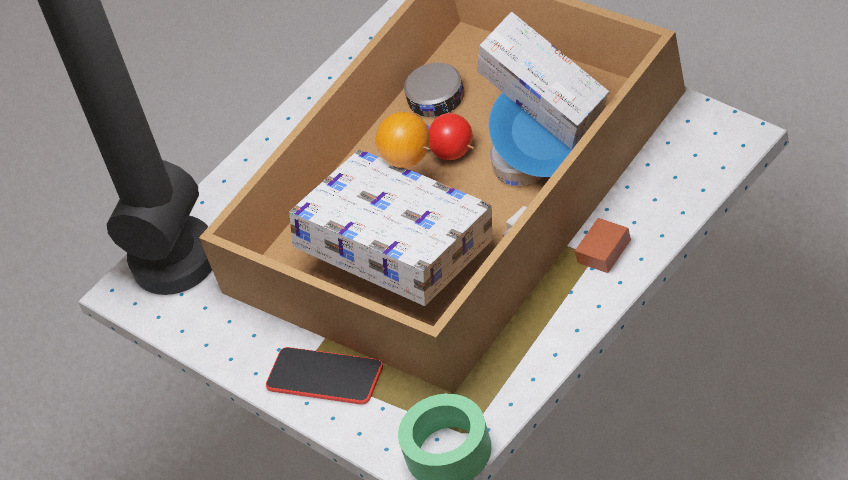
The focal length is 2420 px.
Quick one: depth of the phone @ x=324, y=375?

around 10.6 ft

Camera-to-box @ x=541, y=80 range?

around 10.8 ft

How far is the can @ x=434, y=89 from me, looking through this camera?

around 11.5 ft

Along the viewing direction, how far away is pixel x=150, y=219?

around 10.8 ft

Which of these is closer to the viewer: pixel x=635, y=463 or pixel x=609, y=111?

pixel x=609, y=111

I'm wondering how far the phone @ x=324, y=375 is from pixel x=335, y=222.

around 0.7 ft

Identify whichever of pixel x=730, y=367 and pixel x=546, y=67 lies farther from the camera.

pixel x=730, y=367

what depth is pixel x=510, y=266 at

around 10.5 ft

